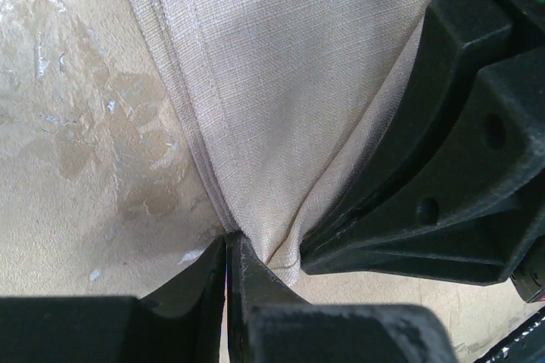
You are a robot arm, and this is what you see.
Operator: How much more must the gripper move forward for its fingers to be level with the cloth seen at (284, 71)?
(1) 80 mm
(2) 362 mm
(3) 170 mm
(4) 38 mm
Robot: 4
Operator: Can you see if the cloth is left of the fingertips?
(1) No
(2) Yes
Robot: 1
